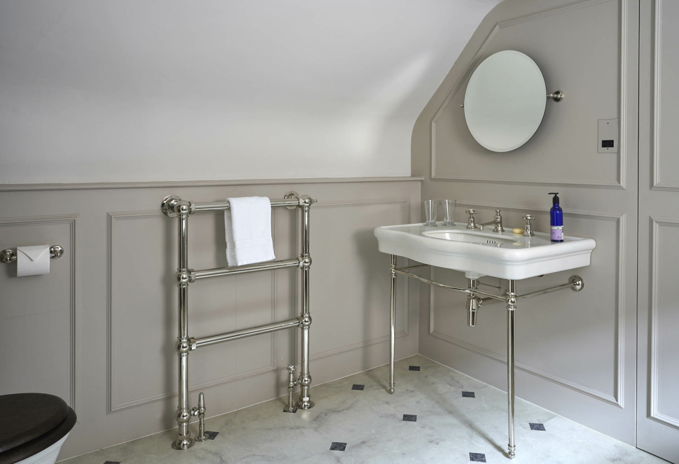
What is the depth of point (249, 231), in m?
2.199
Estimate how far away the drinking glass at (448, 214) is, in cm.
256.4
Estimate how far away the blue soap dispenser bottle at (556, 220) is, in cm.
211.5
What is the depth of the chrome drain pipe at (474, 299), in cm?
223.6
